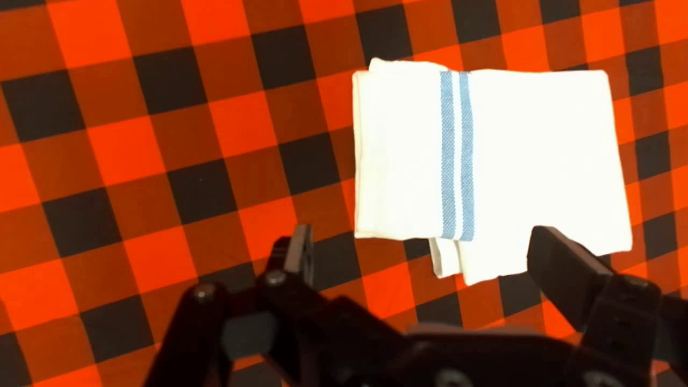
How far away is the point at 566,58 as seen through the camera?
0.342 m

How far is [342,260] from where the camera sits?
31.5 centimetres

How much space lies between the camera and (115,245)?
0.910 ft

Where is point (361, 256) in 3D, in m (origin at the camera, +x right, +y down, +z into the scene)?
(0.014, 0.050, 0.319)

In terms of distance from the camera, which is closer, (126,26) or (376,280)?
(126,26)

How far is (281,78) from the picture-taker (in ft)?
0.958

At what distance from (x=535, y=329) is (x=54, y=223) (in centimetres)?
39.8

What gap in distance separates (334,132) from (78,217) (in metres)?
0.189

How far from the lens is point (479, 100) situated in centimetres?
30.4

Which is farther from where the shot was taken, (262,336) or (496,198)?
(496,198)

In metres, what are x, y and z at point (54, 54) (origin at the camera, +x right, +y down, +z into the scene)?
(-0.190, -0.092, 0.259)

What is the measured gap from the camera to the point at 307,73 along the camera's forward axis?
0.971 feet

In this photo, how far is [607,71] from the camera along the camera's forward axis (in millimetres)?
352

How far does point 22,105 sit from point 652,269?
0.543m

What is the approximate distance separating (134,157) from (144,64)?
6.4 centimetres

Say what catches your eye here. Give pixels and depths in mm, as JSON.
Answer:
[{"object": "under-layer", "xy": [483, 260], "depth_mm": 313}]

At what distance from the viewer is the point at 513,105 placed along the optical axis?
31.0cm

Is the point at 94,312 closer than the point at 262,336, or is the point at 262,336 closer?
the point at 262,336
